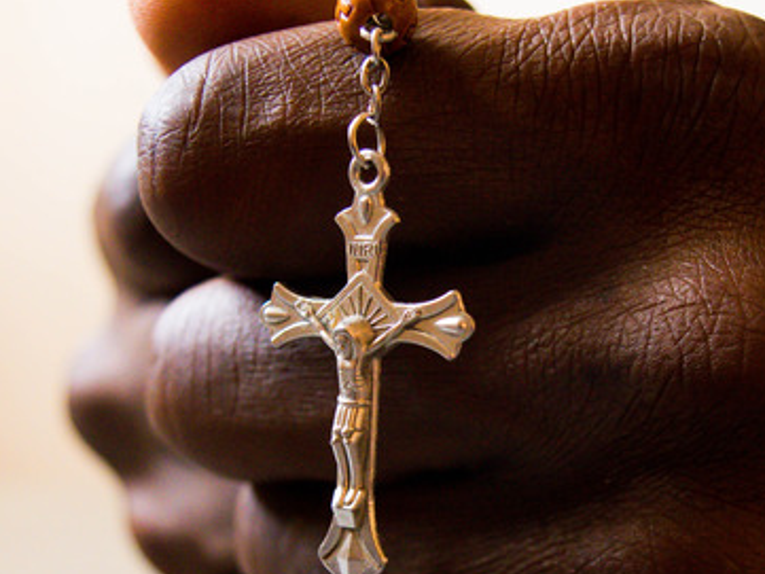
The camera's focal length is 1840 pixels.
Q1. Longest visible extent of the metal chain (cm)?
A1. 1.5 centimeters

